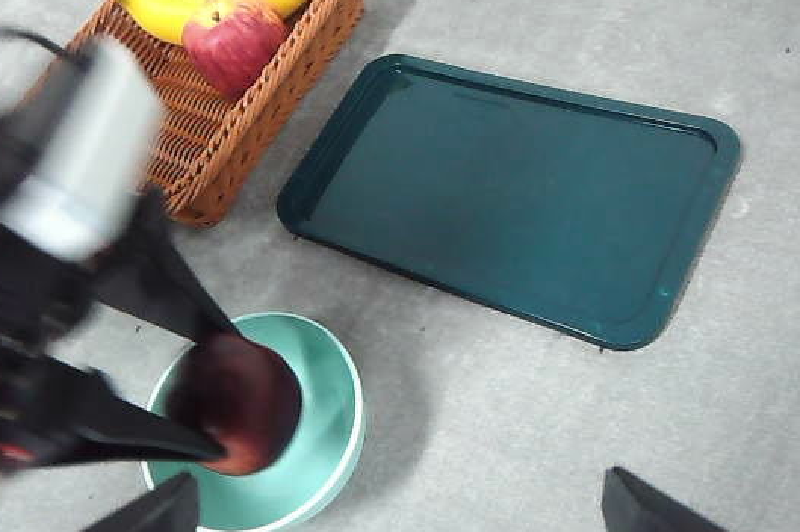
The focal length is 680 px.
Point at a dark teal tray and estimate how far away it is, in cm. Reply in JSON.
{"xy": [510, 192], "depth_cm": 43.4}
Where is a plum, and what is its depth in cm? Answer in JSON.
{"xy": [239, 401], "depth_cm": 30.2}
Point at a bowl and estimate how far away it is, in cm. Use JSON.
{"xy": [328, 420], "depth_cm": 38.4}
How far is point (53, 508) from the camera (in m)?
0.414
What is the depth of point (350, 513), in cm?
37.0
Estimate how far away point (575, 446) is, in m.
0.357
